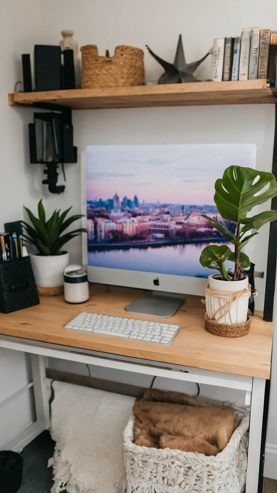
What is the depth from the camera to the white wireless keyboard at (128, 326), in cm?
137.7
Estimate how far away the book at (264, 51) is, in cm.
130.4
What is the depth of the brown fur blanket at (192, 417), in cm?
146.8
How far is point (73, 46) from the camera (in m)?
1.688
